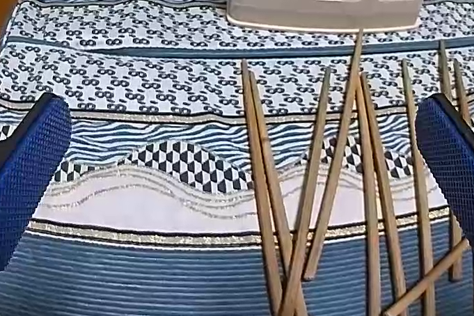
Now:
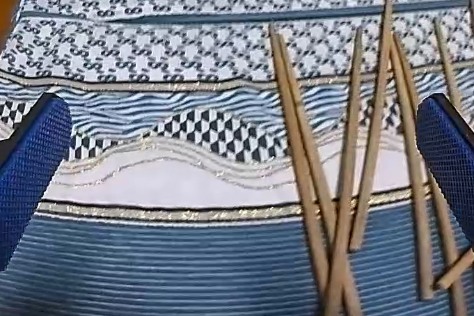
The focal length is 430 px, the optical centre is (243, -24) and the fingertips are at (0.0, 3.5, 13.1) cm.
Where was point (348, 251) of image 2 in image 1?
[302, 279]
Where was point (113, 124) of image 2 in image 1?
[91, 151]
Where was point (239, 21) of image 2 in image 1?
[214, 57]
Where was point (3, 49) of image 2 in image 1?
out of view
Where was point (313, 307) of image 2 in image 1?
out of view
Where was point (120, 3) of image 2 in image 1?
[102, 33]
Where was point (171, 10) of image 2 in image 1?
[150, 43]
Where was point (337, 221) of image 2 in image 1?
[293, 251]
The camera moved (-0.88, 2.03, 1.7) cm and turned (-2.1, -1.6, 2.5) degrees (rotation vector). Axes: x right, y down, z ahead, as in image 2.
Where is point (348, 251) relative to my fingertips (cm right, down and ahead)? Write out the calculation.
Match in image 1: (302, 279)
Lens distortion: too large to triangulate
Estimated depth ~ 20.0 cm
Right of the camera ~ 5.9 cm
Down from the camera ~ 15.4 cm
Offset = (right, down, depth) - fingertips = (5.9, 15.4, 20.0) - (0.0, 3.5, 13.1) = (5.9, 11.9, 6.9) cm
Would closing now pinch that exact spot? no
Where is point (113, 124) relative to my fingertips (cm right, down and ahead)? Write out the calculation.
Match in image 1: (91, 151)
Lens distortion: too large to triangulate
Estimated depth ~ 26.6 cm
Right of the camera ~ -8.6 cm
Down from the camera ~ 9.9 cm
Offset = (right, down, depth) - fingertips = (-8.6, 9.9, 26.6) - (0.0, 3.5, 13.1) = (-8.6, 6.4, 13.5) cm
Would closing now pinch that exact spot? no
